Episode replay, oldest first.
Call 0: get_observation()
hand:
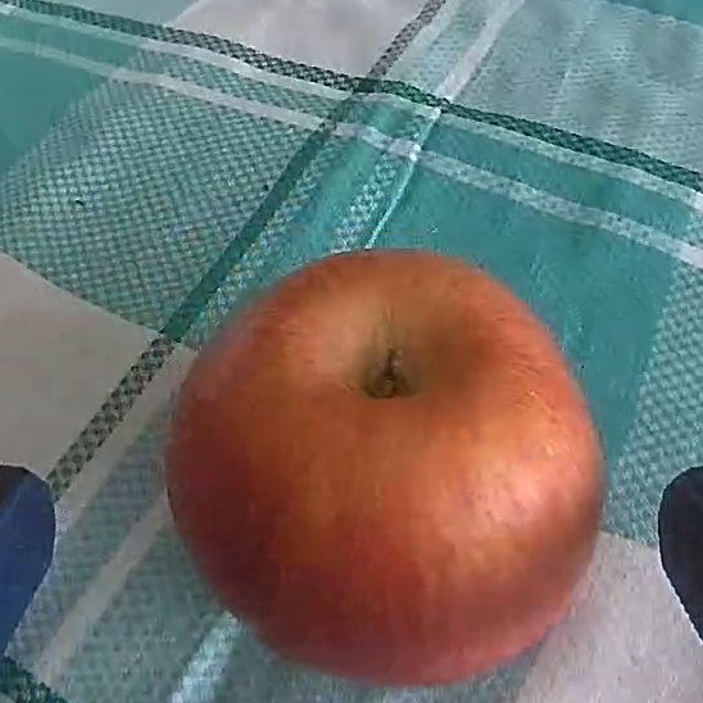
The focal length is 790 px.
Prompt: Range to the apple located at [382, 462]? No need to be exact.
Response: 9 centimetres

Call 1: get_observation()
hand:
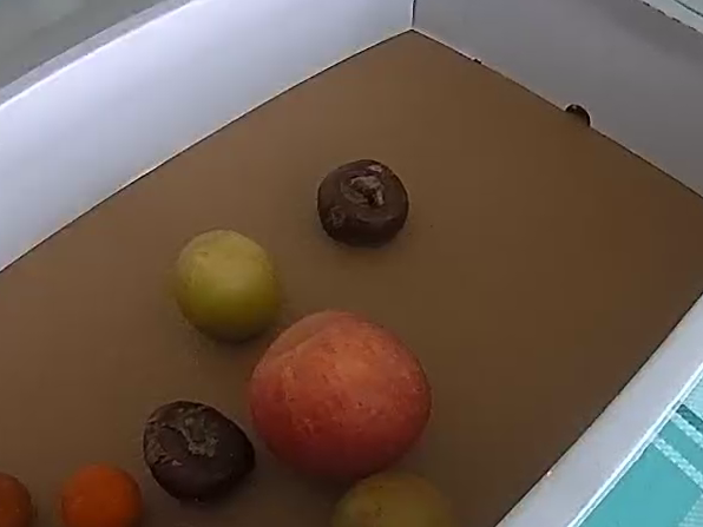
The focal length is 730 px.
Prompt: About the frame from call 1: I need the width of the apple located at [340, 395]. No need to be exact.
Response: 6 centimetres

